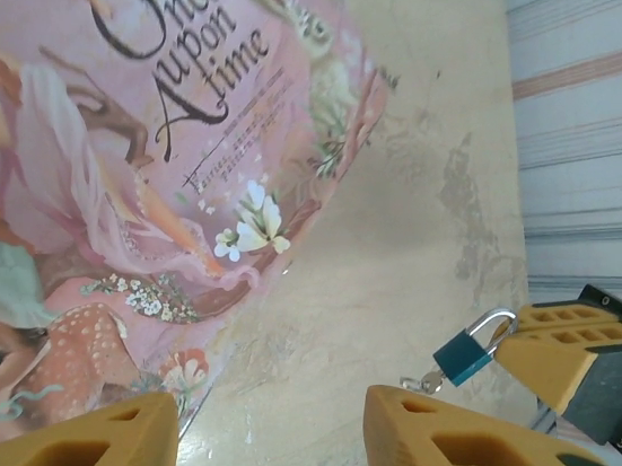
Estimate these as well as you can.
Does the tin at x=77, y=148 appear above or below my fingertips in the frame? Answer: above
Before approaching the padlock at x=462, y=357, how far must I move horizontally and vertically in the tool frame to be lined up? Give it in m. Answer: 0.10 metres to the right, then 0.08 metres down
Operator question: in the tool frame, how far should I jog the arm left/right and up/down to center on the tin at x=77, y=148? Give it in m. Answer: 0.06 metres to the left, then 0.04 metres up
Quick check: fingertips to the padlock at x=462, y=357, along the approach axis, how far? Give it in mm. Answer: 115 millimetres
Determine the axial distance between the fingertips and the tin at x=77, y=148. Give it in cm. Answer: 6 centimetres
